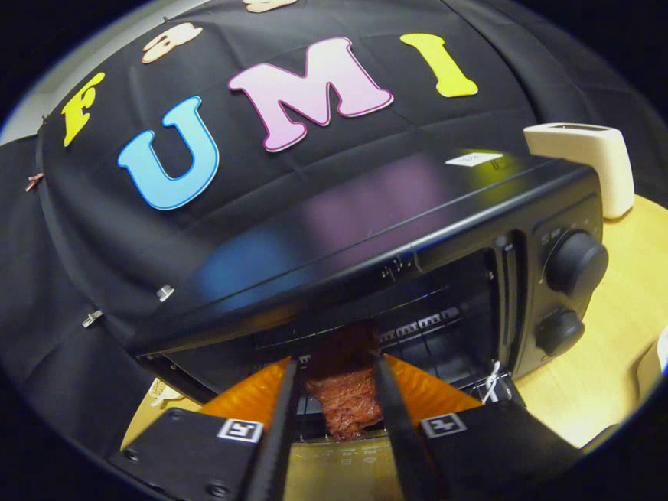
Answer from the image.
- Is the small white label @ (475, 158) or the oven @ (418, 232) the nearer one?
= oven
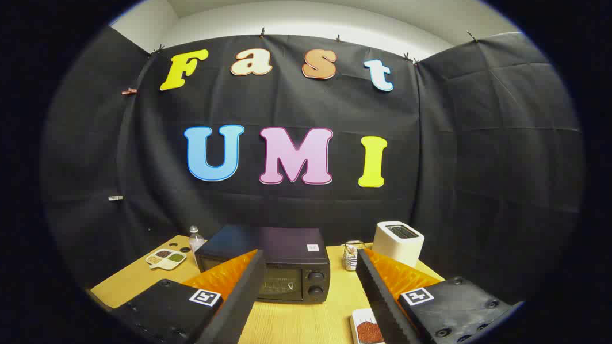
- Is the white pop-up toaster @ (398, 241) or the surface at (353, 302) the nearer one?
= surface at (353, 302)
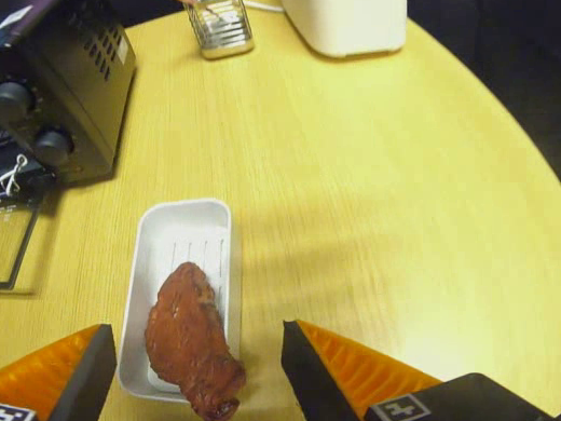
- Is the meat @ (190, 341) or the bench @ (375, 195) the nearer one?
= meat
